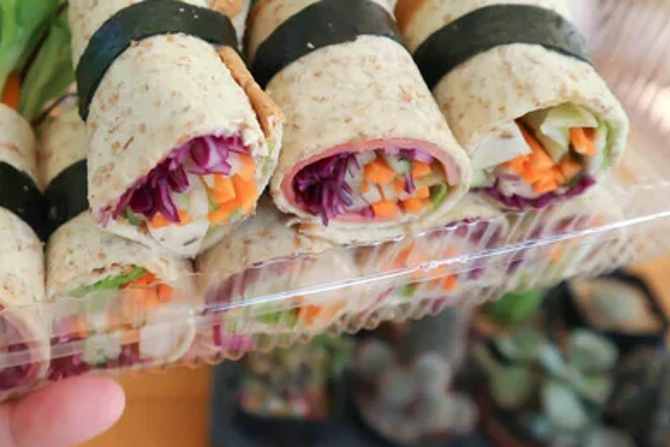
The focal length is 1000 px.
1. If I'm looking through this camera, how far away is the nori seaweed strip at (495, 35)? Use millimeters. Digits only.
221
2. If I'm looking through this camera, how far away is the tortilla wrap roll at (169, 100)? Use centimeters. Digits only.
19.0
